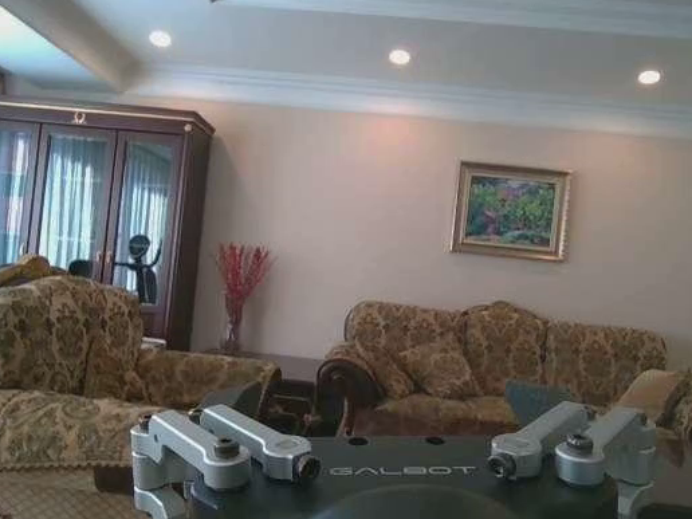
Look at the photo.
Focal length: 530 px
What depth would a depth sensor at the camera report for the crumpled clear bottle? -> No crumpled clear bottle in view, so I can't say.
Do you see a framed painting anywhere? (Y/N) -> Y
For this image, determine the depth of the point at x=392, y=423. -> It's about 2.66 m away.
